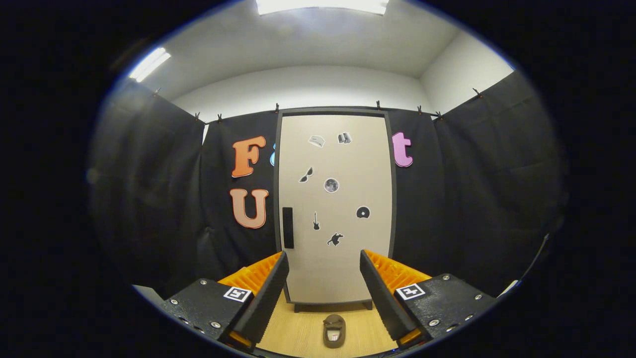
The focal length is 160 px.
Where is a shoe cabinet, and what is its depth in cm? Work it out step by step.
Pixel: (335, 209)
Edges: (277, 206), (395, 206)
Size in the image = 395 - 277 = 118 px
Physical size ≈ 35.8 cm
Depth = focal length × physical size / size in the image = 160 × 35.8 / 118 = 48.5 cm
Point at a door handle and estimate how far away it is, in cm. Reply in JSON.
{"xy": [287, 227], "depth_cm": 45.2}
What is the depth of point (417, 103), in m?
1.317
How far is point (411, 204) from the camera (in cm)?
99.8
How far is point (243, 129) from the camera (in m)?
1.041
